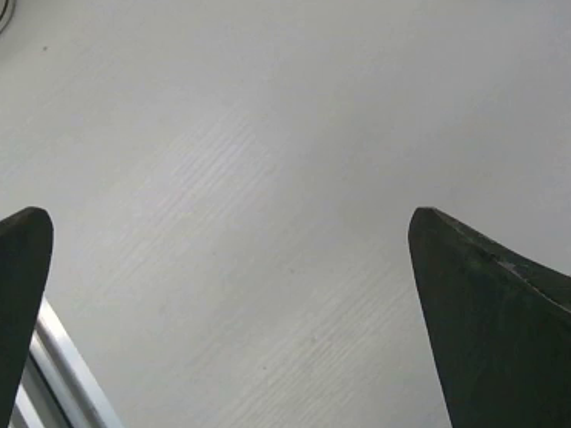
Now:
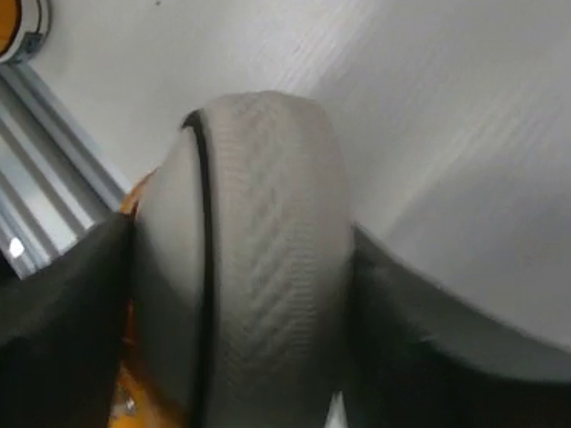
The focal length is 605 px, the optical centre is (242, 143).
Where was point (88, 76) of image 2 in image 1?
out of view
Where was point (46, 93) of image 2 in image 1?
out of view
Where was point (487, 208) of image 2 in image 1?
[268, 227]
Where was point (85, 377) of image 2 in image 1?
on the gripper
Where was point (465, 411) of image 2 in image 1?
on the gripper
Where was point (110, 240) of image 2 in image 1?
on the gripper
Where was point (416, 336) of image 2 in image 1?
on the gripper
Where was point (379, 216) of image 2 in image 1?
[186, 230]
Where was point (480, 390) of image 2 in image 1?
on the gripper
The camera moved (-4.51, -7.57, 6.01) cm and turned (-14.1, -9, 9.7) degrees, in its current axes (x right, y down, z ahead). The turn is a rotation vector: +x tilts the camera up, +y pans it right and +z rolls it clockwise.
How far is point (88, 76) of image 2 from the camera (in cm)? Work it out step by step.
In image 1: out of view, so can't triangulate
Estimated depth ≈ 43.2 cm
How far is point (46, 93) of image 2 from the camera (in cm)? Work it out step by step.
In image 1: out of view, so can't triangulate
Estimated depth ≈ 45.8 cm
